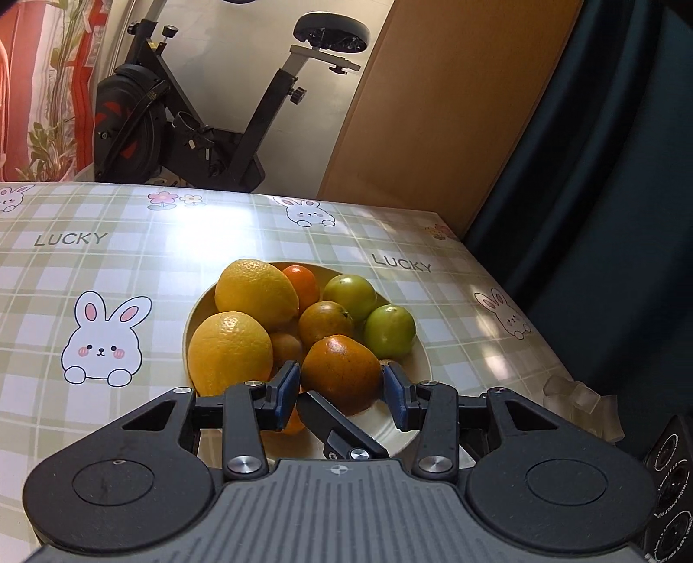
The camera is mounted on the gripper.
Question: what is distance of the surface at 250,321 to the camera
Answer: 200 millimetres.

Question: Which is farther from the spot the photo was taken from, the surface at 441,172 or the surface at 150,228?
Answer: The surface at 441,172.

Question: From the camera, how far is the surface at 366,366?
Answer: 145 millimetres.

Question: Compute the depth of the surface at 436,85 in camera coordinates.
Answer: 462 millimetres.

Question: So how far away from us is the surface at 160,301 in this picture?
Answer: 248 millimetres.

Question: Estimate the camera's range to the surface at 503,135.
Answer: 491 millimetres.

Question: Find the distance between the surface at 436,85 and the surface at 441,172.
Answer: 170 millimetres.

